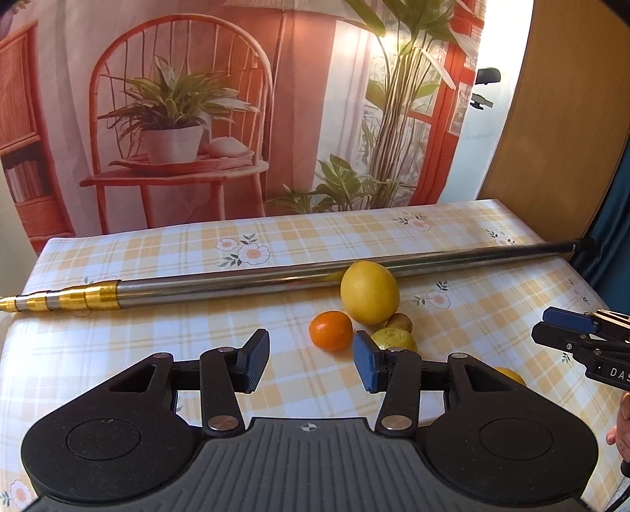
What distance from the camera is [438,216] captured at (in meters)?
0.487

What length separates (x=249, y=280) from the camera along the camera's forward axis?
0.941ft

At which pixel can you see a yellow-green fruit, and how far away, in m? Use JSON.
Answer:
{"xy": [394, 339], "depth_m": 0.232}

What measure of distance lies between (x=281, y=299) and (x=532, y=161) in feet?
2.109

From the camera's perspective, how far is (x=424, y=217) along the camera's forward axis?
0.479 metres

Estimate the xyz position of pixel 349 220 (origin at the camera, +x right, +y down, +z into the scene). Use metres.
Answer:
(0.060, -0.068, 0.439)

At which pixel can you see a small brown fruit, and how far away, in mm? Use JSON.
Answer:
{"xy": [399, 321], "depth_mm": 269}

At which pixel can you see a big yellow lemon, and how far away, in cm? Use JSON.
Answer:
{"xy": [369, 292], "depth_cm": 26.3}

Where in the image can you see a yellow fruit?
(510, 374)

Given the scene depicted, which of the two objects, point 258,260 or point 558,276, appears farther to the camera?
point 558,276

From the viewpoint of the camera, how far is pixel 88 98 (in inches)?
16.24

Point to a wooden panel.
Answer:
(559, 118)

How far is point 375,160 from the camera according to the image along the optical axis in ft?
2.261

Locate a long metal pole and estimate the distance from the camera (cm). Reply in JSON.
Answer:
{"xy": [236, 284], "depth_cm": 28.4}

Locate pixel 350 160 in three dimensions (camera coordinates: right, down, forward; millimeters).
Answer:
(100, -256, 681)

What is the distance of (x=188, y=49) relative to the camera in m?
0.421

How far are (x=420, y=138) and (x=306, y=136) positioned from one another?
11.45 inches

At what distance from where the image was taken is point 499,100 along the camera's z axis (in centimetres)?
70.4

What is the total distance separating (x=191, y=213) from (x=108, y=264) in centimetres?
39.0

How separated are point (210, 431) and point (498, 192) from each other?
76.3 cm

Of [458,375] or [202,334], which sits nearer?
[458,375]

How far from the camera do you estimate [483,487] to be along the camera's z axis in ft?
0.114

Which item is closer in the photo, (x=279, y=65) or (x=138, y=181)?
(x=279, y=65)
